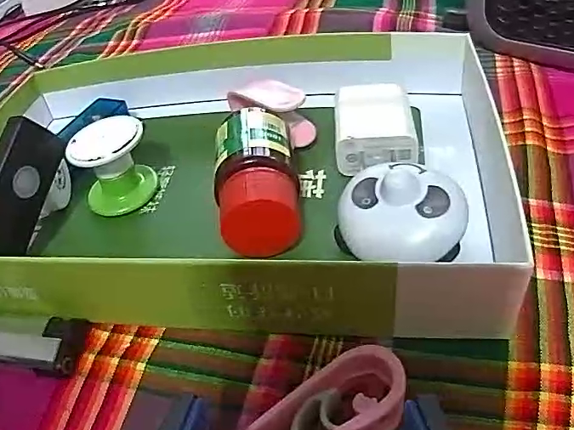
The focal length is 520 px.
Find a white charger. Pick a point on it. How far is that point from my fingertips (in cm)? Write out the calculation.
Where the fingertips would meet: pixel (303, 420), depth ≈ 12.9 cm
White charger: pixel (376, 129), depth ≈ 19.8 cm
Forward = object depth − fingertip depth = 19.8 − 12.9 = 6.9 cm
Right of the fingertips ≈ 2.9 cm
Down from the fingertips ≈ -9.4 cm
Total distance = √(forward² + right² + down²) = √(6.9² + 2.9² + (-9.4)²) = 12.0 cm
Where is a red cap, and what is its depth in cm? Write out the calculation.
Location: (258, 202)
Opposite edges: (219, 214), (299, 209)
Apparent size = √((299 − 219)² + (214 − 209)²) = 80 px
Physical size ≈ 2.6 cm
Distance = focal length × physical size / apparent size = 520 × 2.6 / 80 = 16.9 cm
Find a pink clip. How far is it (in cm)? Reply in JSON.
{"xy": [347, 405], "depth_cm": 13.8}
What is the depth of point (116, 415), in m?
0.155
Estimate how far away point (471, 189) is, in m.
0.199
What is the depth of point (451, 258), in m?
0.173
